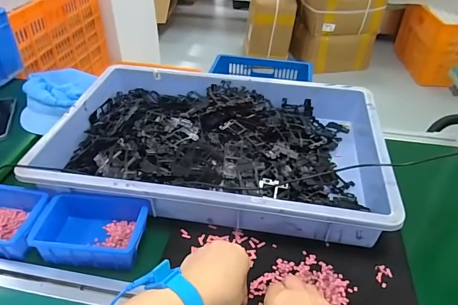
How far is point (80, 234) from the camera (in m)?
0.493
